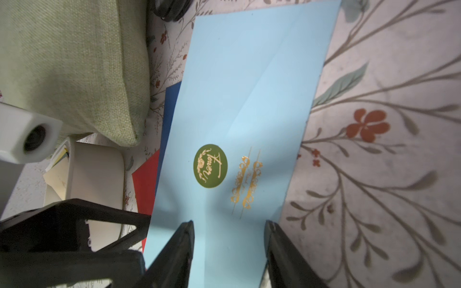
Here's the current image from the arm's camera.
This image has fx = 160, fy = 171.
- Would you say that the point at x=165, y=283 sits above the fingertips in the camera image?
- No.
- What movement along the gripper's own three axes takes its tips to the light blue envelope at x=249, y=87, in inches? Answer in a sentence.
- The move is 0.6 inches right, 2.7 inches up and 2.3 inches forward.
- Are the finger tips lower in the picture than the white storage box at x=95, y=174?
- Yes.
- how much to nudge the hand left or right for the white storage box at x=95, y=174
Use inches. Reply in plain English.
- 6.9 inches left to line up with the white storage box.
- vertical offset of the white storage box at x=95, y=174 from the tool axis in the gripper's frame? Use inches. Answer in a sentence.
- The gripper's vertical error to the white storage box at x=95, y=174, expressed in its own frame, is 1.6 inches down.
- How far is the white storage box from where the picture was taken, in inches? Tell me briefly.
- Close to 8.2 inches.
